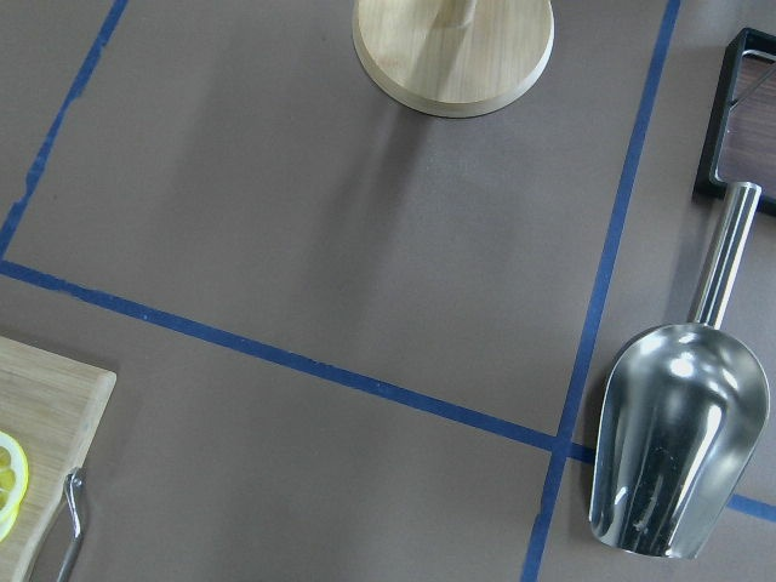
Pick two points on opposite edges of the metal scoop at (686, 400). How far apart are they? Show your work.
Real span ≈ 23.2 cm
Endpoints: (654, 556), (732, 184)
Span in pixels = √((732 − 654)² + (556 − 184)²) = 380 px
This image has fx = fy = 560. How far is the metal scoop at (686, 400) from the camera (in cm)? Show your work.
Depth = focal length × real span ÷ span in pixels = 560 × 23.2 ÷ 380 = 34.2 cm
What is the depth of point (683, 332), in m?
0.331
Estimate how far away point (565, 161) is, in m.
0.402
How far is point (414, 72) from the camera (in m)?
0.402
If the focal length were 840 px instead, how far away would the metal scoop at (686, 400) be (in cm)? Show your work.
Depth = focal length × real span ÷ span in pixels = 840 × 23.2 ÷ 380 = 51.3 cm
